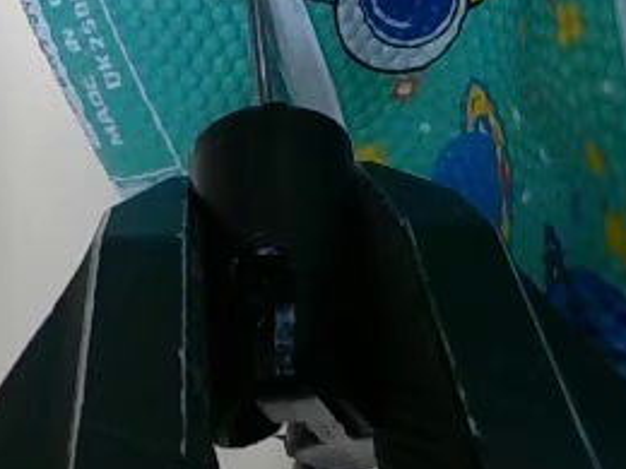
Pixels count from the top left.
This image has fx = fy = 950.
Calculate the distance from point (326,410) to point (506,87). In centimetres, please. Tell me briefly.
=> The actual distance between point (326,410) and point (506,87) is close to 5 cm.
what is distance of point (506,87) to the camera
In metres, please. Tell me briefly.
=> Point (506,87) appears at a camera distance of 0.11 m.
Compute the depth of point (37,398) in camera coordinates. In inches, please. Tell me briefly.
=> The depth of point (37,398) is 3 in.
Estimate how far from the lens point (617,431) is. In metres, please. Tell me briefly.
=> The distance from the camera to point (617,431) is 0.07 m.
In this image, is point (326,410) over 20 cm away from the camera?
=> No
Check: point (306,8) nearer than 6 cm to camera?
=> No
